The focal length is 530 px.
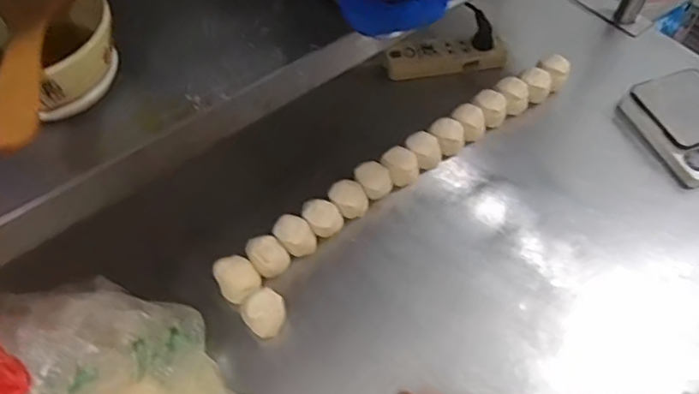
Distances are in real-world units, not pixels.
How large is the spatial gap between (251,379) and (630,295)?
46.0 cm

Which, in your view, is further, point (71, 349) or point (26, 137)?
point (71, 349)

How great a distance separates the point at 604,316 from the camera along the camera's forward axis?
632mm

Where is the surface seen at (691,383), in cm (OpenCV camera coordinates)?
(37.8, 20.6, 58.8)

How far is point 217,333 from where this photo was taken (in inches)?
24.60

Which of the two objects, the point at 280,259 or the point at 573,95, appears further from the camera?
the point at 573,95

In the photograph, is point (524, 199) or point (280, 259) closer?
point (280, 259)

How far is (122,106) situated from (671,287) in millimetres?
642

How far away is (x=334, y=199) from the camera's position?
2.182 ft

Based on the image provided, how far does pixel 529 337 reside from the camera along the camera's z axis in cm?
62.1

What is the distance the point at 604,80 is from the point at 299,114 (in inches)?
21.08

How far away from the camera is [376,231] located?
2.269ft

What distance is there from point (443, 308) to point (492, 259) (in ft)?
0.308

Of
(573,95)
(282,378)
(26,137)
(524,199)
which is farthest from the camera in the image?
(573,95)

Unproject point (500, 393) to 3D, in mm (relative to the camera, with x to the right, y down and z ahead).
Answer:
(167, 218, 590)

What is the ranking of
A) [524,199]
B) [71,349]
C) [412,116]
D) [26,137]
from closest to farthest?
[26,137]
[71,349]
[524,199]
[412,116]

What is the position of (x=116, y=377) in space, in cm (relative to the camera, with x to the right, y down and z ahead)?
(-21.3, 16.5, 48.7)

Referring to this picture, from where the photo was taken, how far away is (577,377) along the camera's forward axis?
59.7cm

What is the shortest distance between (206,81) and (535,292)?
1.501ft

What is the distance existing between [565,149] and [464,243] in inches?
8.88

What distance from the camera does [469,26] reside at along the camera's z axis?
81.9 centimetres

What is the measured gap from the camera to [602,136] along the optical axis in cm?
78.4

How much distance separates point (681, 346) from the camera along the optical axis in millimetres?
610
